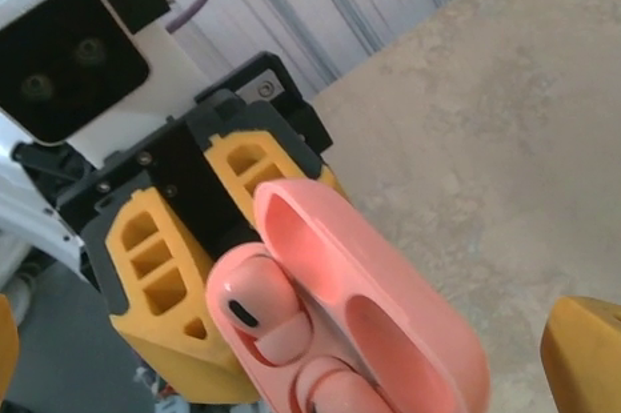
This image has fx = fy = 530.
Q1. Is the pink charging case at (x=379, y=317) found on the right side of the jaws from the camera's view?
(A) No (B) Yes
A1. (B)

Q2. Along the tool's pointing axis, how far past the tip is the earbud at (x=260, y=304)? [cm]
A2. 0.9 centimeters

